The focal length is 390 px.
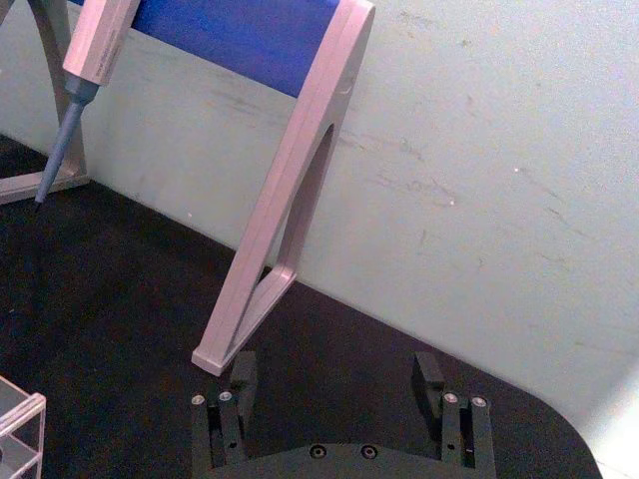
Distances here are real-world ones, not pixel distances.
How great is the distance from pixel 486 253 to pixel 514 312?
0.070 meters

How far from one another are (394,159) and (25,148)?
1.501 feet

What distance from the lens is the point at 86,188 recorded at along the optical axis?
462 millimetres

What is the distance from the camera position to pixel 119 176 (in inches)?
18.70

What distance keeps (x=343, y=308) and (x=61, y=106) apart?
0.364 meters

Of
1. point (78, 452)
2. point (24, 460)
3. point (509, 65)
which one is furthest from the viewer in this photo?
point (509, 65)

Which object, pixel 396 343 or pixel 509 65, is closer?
pixel 509 65

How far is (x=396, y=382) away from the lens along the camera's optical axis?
35.7 centimetres

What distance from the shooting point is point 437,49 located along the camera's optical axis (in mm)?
338

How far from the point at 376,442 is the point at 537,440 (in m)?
0.171

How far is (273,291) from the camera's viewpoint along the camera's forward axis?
0.392m

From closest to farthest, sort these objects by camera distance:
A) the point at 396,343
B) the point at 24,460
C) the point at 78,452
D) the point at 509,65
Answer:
the point at 24,460
the point at 78,452
the point at 509,65
the point at 396,343

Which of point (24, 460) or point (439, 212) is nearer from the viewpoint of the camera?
point (24, 460)

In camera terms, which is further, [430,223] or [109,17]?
[430,223]

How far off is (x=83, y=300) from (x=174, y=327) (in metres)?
0.074

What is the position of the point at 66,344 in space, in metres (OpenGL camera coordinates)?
(-0.176, -0.074, -0.273)

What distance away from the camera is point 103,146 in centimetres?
46.7

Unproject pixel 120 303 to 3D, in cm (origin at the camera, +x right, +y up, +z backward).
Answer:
(-16.3, -5.3, -32.3)

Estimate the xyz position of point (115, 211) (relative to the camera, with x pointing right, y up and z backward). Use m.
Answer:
(-0.226, 0.032, -0.439)

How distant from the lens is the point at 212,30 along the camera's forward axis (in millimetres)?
265

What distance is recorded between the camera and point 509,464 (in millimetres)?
318

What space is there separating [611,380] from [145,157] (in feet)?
1.828

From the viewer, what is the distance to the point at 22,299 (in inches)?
11.53
